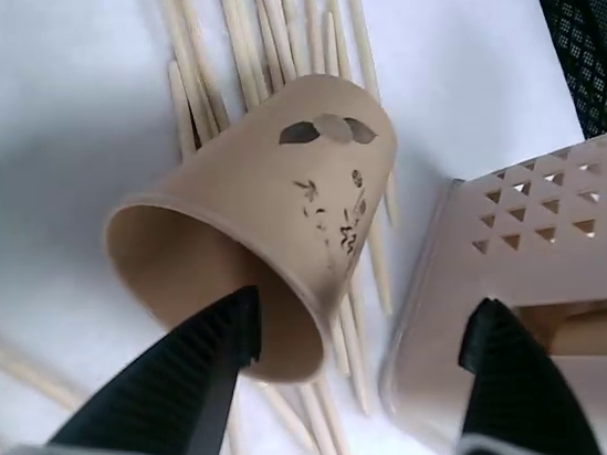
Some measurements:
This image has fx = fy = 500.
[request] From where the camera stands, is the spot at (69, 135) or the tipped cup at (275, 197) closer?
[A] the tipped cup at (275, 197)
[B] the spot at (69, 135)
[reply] A
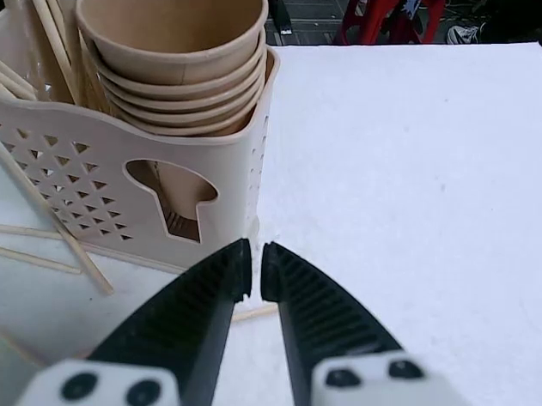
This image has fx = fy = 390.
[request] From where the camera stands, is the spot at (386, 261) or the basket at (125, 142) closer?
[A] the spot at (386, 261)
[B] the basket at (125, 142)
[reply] B
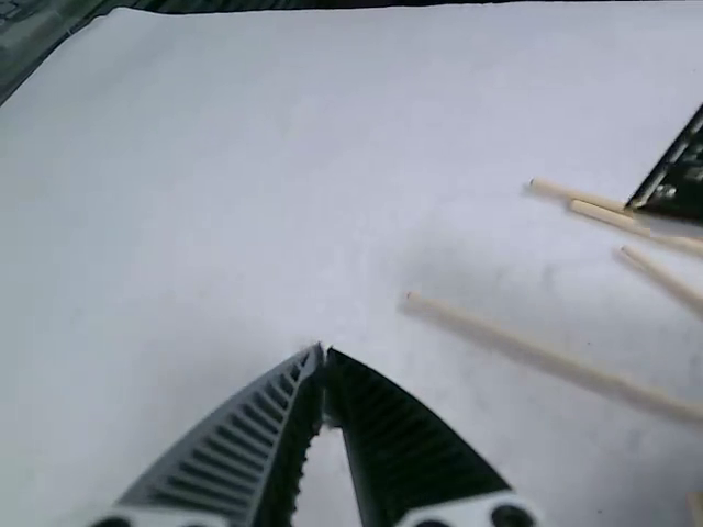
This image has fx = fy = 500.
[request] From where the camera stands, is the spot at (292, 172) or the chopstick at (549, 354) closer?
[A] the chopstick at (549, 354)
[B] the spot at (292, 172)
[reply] A
